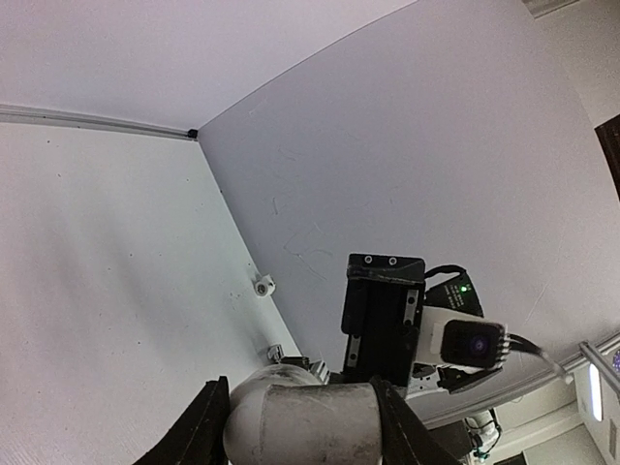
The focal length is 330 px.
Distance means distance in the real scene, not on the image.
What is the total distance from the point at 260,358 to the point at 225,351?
11.5cm

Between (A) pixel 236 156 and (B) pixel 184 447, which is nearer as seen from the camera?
(B) pixel 184 447

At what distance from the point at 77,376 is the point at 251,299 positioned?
47.7 centimetres

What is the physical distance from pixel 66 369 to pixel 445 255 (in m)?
0.779

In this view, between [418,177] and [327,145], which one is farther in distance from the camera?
[327,145]

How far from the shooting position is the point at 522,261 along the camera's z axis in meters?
0.679

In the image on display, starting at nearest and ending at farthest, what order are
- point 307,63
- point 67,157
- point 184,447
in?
1. point 184,447
2. point 67,157
3. point 307,63

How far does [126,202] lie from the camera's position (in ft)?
1.776

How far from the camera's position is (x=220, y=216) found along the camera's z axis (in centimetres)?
81.0

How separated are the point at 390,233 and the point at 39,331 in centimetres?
72.9

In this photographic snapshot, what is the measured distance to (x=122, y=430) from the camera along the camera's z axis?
33.8 centimetres

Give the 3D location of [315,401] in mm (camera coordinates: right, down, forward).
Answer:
(4, 46, 78)

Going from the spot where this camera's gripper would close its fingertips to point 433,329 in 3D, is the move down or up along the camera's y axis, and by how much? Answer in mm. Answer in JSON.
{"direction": "down", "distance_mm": 31}

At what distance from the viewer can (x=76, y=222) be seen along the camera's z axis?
0.425 metres

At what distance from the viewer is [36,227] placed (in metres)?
0.356

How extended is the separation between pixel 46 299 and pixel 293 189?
0.623 meters

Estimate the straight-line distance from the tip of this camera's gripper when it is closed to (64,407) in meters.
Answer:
0.384

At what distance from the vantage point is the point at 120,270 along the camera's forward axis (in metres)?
0.471

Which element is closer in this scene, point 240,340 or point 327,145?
point 240,340

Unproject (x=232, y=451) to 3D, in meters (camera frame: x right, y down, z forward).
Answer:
(-0.018, 0.059, 0.071)

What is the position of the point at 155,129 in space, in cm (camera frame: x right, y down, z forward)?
(-35.7, -23.8, 72.8)

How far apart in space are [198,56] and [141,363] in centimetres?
56.0

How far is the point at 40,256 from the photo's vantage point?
0.348 m

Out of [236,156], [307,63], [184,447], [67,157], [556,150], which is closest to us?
[184,447]

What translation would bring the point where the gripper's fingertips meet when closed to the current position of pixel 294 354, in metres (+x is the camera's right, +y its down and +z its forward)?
(-0.021, 0.283, 0.732)

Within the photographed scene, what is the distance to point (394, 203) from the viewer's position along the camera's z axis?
767 mm

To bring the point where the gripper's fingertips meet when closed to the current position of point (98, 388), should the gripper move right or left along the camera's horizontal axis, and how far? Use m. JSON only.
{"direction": "left", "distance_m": 0.269}
